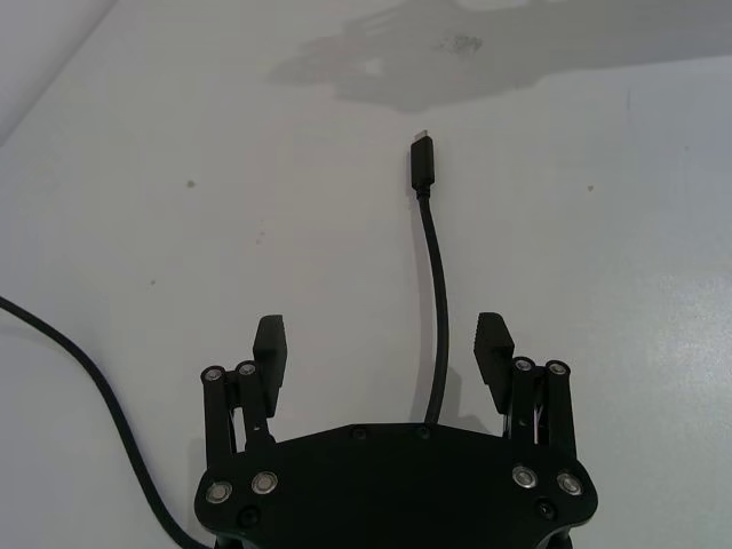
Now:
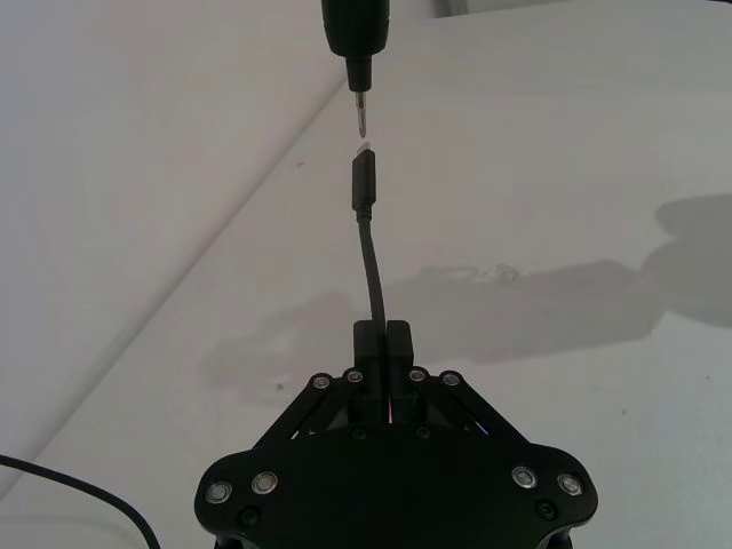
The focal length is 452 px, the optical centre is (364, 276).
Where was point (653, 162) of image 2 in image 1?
out of view
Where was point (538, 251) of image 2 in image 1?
[505, 19]
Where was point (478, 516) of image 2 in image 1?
on the gripper
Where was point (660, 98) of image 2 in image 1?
out of view
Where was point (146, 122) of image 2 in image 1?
out of view
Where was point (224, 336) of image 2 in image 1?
[124, 132]
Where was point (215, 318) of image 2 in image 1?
[111, 111]
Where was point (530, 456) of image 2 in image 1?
on the gripper
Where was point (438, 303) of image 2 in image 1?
[384, 81]
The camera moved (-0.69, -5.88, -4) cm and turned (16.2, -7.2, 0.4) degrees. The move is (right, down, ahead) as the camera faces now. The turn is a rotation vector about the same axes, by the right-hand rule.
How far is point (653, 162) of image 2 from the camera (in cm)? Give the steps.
Match in image 1: out of view, so can't triangulate
Depth ≈ 36.1 cm
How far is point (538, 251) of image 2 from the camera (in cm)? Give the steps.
Match in image 1: (505, 19)
Lens distortion: small
Corrected for the turn = (505, 19) rotated by (-16.2, 7.2, -0.4) degrees = (550, 160)
Shift in y = 160 − 251 = -91 px
Pixels from centre = 160 − 276 = -116 px
Depth = (focal length × move down − pixels from centre × move ahead) ÷ shift = (452 × (-5.88) − (-116) × (-4)) ÷ (-91) = (-2657.76 − 464) ÷ (-91) = -3121.76 ÷ (-91) = 34.3 cm
